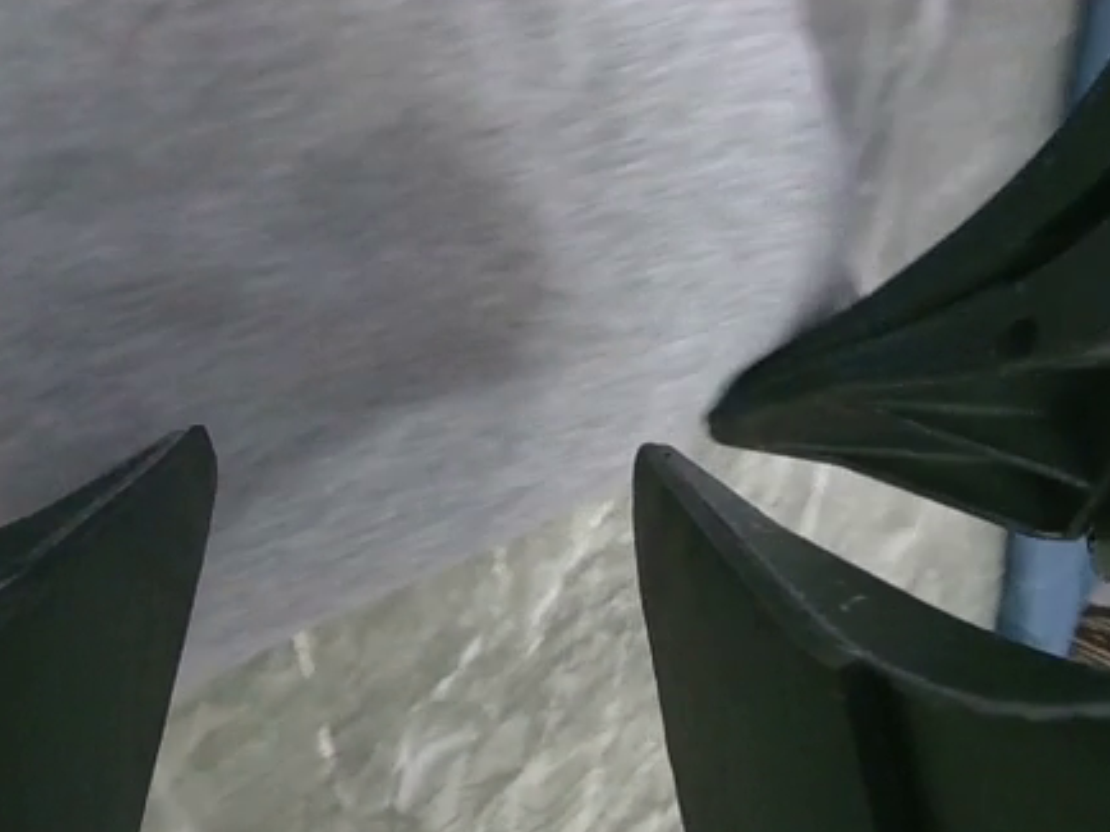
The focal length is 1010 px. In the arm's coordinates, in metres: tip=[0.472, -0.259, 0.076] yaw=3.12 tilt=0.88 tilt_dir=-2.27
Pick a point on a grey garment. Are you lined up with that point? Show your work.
Grey garment: pixel (328, 90)
Where the gripper would land if lowered vertically: (258, 375)
Error right in the image ~ 0.006 m
Error up in the image ~ 0.053 m
Image right, in the arm's axes = (cos(yaw), sin(yaw)) = (cos(3.12), sin(3.12)) = (-1.000, 0.022)
Image up, in the arm's axes = (-sin(yaw), cos(yaw)) = (-0.022, -1.000)
Move = error right * image right + error up * image up = 0.006 * (-1.000, 0.022) + 0.053 * (-0.022, -1.000) = (-0.007, -0.053) m
Goal = tip + move = (0.472, -0.259) + (-0.007, -0.053) = (0.465, -0.312) m
Distance to move = sqrt((-0.007)**2 + (-0.053)**2) = 0.053 m
Lined up (within 0.02 m)? 0.053 >= 0.02, so no
